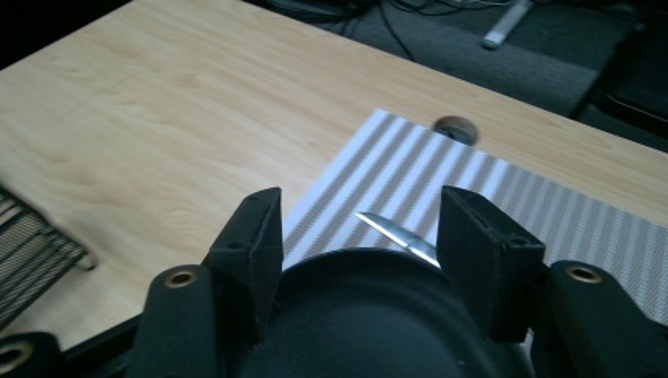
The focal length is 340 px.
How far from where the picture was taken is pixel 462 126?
372mm

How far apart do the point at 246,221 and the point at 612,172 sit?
38.5cm

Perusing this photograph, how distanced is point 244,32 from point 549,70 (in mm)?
1402

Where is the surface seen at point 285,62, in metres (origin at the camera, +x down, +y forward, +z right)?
(-0.165, 0.445, -0.062)

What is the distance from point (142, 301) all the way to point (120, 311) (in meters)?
0.02

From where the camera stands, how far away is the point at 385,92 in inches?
16.00

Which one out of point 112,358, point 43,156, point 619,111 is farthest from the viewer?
point 619,111

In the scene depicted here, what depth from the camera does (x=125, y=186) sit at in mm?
341

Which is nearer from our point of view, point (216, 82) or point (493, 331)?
point (493, 331)

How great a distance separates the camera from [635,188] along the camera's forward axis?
1.048 feet

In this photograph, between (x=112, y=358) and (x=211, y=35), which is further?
(x=211, y=35)

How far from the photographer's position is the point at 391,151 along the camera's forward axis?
13.92 inches

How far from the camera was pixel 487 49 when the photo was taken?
4.919ft

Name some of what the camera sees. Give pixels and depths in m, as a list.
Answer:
- knife blade (397,235): 0.300 m

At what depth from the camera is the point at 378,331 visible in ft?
0.82

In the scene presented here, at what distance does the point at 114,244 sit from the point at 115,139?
13.6 cm

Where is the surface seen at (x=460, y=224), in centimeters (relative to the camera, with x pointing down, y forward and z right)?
(0.9, 8.6, 3.2)

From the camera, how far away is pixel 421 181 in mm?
331
